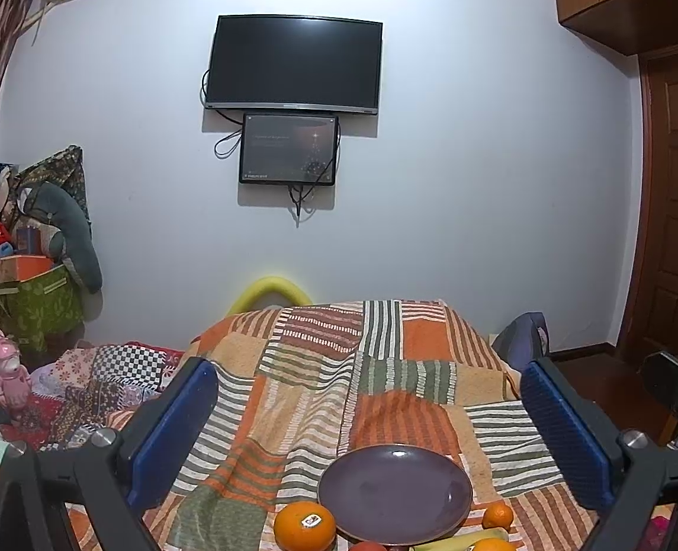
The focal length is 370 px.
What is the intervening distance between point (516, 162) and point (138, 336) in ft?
6.636

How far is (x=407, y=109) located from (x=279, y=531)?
1.555 m

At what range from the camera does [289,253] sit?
155.5cm

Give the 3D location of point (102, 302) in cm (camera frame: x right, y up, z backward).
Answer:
(-115.3, -14.5, -150.0)

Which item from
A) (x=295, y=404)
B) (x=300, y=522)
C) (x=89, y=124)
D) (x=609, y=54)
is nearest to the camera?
(x=300, y=522)

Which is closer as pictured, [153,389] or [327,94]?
[153,389]

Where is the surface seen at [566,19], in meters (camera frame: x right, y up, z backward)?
(1.214, 1.388, -1.319)

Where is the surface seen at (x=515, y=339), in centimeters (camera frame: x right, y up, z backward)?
(82.5, -31.0, -155.8)

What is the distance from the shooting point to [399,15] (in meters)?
1.334

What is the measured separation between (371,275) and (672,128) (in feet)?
6.410

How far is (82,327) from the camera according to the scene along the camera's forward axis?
1.513 m

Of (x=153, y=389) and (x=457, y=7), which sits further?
(x=457, y=7)

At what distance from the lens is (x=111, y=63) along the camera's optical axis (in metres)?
1.232

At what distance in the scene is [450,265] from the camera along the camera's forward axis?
165.2cm

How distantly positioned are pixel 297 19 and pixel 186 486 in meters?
1.582

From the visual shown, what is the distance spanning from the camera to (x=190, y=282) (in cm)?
153.3

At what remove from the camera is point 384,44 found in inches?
53.86

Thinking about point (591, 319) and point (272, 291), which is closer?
point (272, 291)

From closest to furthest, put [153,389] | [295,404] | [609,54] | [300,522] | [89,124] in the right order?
[300,522] < [295,404] < [153,389] < [89,124] < [609,54]

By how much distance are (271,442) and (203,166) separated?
49.12 inches

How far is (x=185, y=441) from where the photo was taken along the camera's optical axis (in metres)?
0.092

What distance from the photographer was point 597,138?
62.13 inches

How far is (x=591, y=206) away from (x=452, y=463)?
1.880m
